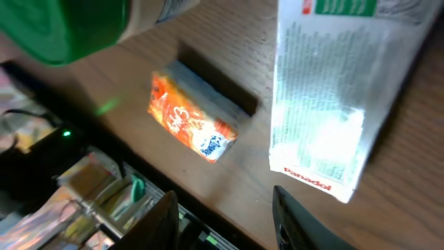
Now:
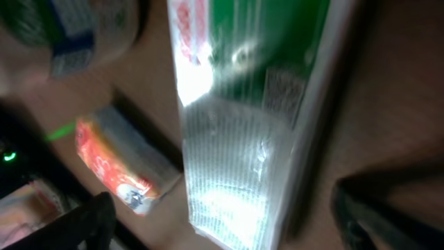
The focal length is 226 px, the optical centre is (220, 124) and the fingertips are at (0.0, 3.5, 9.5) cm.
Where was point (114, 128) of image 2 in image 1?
[186, 79]
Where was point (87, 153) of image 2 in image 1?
[163, 106]
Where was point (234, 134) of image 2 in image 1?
[337, 50]
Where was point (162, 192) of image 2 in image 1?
[238, 133]
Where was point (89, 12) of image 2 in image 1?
out of view
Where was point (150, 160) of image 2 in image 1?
[224, 106]
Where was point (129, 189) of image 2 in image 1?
[207, 134]
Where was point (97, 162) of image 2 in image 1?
[174, 113]
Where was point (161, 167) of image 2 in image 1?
[233, 111]
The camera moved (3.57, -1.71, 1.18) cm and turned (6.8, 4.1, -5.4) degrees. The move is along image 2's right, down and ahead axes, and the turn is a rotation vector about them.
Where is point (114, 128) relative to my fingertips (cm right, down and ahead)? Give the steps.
Same point in image 1: (186, 79)
Lens distortion: small
With the camera's turn undone = (186, 79) rotated by (-6.8, -4.1, 5.4) degrees = (173, 102)
Disparity in x = 173 - 114 = 59 px
Pixels from centre = 173 - 220 = -47 px
Depth = (focal length × move right - pixels from centre × move ahead) / disparity = (226 × 3.57 - (-47) × 1.18) / 59 = (806.82 - (-55.46)) / 59 = 862.28 / 59 = 14.6 cm
Right of the camera = (x - centre x) × depth / focal length = (114 - 220) × 14.6 / 226 = -6.8 cm
Down from the camera = (y - centre y) × depth / focal length = (128 - 124) × 14.6 / 226 = 0.3 cm
Offset = (right, down, depth) - fingertips = (-6.8, 0.3, 14.6) - (0.0, 3.5, 9.5) = (-6.8, -3.2, 5.1) cm
If I closed now, would that point be between the fingertips? no
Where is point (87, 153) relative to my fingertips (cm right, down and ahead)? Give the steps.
Same point in image 1: (163, 106)
Lens distortion: small
With the camera's turn undone = (163, 106) rotated by (-6.8, -4.1, 5.4) degrees = (146, 127)
Disparity in x = 146 - 87 = 59 px
Pixels from centre = 146 - 220 = -74 px
Depth = (focal length × move right - pixels from centre × move ahead) / disparity = (226 × 3.57 - (-74) × 1.18) / 59 = (806.82 - (-87.32)) / 59 = 894.14 / 59 = 15.2 cm
Right of the camera = (x - centre x) × depth / focal length = (87 - 220) × 15.2 / 226 = -8.9 cm
Down from the camera = (y - centre y) × depth / focal length = (153 - 124) × 15.2 / 226 = 2.0 cm
Offset = (right, down, depth) - fingertips = (-8.9, 2.0, 15.2) - (0.0, 3.5, 9.5) = (-8.9, -1.5, 5.7) cm
If I closed now, would that point be between the fingertips? no
